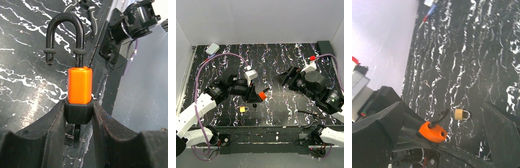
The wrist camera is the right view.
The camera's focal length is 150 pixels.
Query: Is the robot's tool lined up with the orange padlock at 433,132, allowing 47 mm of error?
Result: no
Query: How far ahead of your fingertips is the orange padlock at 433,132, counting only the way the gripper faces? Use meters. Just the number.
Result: 0.018
